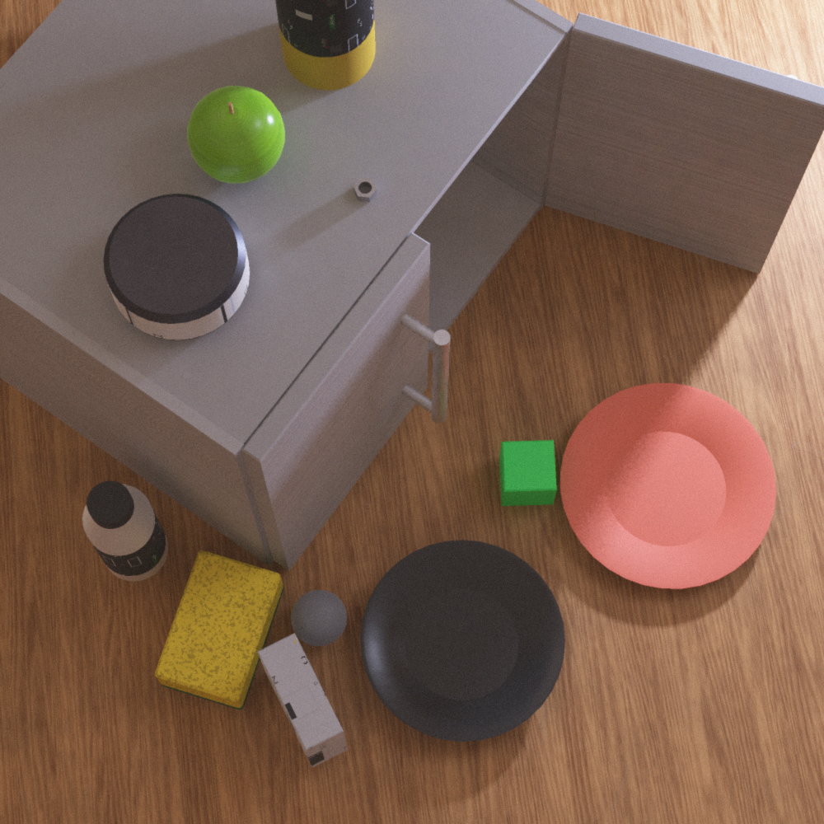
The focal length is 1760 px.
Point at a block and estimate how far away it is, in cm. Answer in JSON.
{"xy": [527, 473], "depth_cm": 127.1}
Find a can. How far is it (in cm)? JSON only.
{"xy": [176, 266], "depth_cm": 104.8}
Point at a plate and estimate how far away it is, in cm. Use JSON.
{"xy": [667, 485], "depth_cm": 130.3}
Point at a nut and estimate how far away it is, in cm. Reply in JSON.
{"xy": [365, 184], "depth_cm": 110.1}
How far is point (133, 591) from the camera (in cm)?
128.1
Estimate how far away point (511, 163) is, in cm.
134.8
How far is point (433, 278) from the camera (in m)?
1.36
